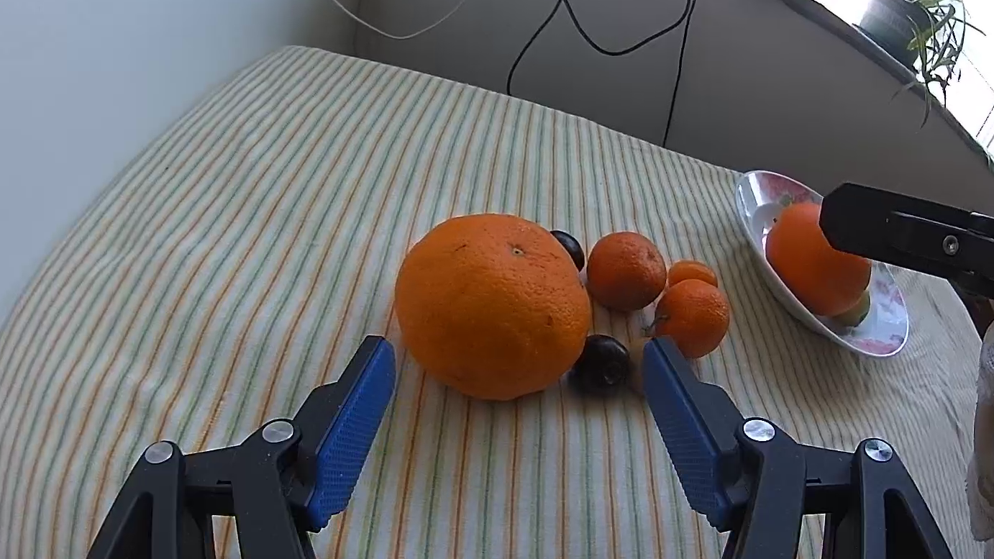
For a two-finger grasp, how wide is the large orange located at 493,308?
6.5 cm

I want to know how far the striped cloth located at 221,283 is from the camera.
15.9 cm

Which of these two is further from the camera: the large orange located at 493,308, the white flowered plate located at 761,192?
The white flowered plate

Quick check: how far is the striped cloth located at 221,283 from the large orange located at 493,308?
12.2 cm

